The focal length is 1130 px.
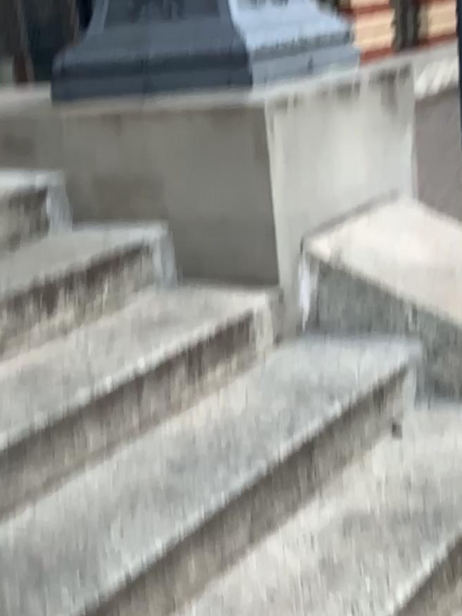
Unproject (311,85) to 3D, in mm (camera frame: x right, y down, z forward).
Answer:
(200, -553, 2804)

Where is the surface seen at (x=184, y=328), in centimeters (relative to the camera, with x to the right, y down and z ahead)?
(-10, 4, 245)

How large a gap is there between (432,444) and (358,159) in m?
0.93

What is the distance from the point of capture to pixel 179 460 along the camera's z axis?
211 centimetres

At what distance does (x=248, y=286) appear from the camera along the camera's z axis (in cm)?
274

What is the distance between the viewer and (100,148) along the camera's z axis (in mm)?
2896

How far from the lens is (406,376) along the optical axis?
253 cm

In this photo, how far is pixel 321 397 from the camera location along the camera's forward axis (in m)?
2.37

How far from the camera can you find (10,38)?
11.4 feet

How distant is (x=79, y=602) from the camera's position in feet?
5.56

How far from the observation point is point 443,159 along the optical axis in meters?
3.18

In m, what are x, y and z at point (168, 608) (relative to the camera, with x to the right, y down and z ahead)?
(-0.10, 0.49, 1.83)

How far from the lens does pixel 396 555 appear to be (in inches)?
78.1
